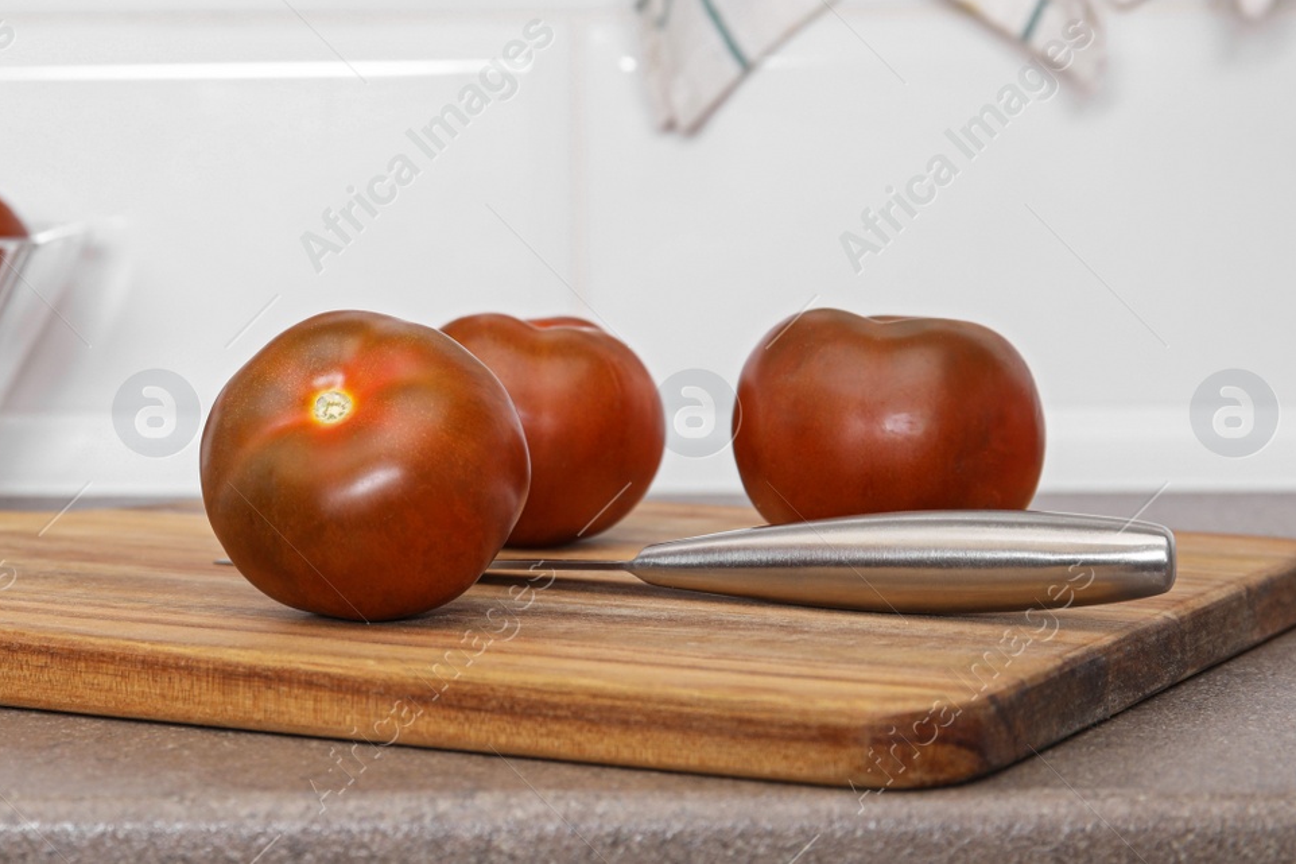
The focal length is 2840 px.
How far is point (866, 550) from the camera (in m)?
0.61
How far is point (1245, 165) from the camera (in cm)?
92.5
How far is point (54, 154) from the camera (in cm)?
93.4
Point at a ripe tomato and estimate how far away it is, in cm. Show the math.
Location: (363, 465)
Edges: (204, 461), (527, 471)
Span in pixels = √((527 - 204)² + (471 - 461)²) = 323 px
True span ≈ 7.0 cm
Distance = focal length × true span / span in pixels = 2840 × 7.0 / 323 = 61.5 cm
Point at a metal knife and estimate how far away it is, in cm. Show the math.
Location: (908, 562)
Edges: (488, 569), (1174, 557)
Span in pixels = √((1174 - 488)² + (569 - 557)²) = 686 px
True span ≈ 14.8 cm
Distance = focal length × true span / span in pixels = 2840 × 14.8 / 686 = 61.3 cm
